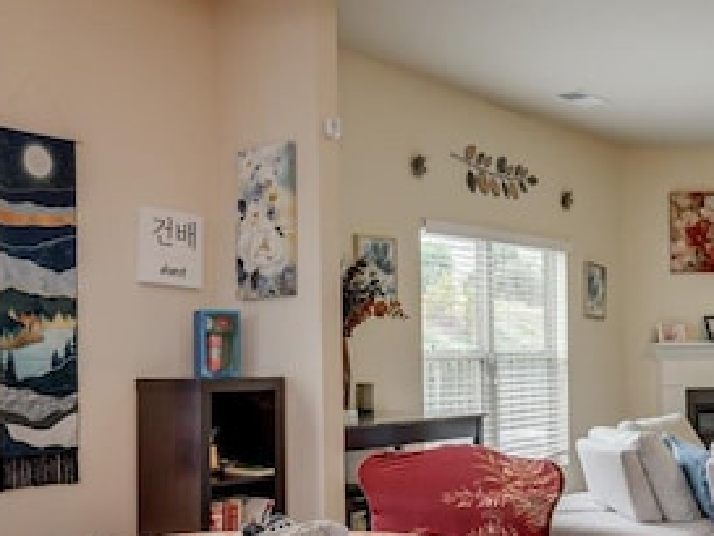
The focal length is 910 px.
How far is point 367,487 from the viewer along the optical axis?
2357 millimetres

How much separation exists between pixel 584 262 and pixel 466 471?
4379 millimetres

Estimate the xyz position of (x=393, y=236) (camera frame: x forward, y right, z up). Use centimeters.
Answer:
(481, 19, 16)

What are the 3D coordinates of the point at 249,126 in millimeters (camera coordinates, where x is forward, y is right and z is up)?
(3704, -432, 559)

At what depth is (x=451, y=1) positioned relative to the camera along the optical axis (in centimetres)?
398

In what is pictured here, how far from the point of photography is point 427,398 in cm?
497

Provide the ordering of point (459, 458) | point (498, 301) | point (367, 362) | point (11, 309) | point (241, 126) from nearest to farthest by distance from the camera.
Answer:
point (459, 458) < point (11, 309) < point (241, 126) < point (367, 362) < point (498, 301)

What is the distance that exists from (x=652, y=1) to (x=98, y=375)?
279cm

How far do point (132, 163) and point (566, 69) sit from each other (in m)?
2.54

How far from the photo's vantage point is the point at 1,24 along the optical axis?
319 cm

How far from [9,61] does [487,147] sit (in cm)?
309

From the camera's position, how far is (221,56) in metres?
3.85

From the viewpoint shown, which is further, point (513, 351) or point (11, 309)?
point (513, 351)

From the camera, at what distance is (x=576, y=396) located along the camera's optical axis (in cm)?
620

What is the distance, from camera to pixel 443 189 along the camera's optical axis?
17.0 feet

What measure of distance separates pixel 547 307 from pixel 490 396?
94cm

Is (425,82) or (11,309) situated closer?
(11,309)

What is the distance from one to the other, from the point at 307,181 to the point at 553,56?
6.25 ft

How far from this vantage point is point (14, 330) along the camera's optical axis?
122 inches

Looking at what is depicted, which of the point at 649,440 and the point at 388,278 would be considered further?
the point at 388,278

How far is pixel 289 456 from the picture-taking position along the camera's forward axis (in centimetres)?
344

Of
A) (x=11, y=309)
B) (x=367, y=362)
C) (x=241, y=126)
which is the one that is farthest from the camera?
(x=367, y=362)

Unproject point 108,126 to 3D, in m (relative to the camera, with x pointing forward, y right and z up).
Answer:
(3.46, -0.93, 0.52)
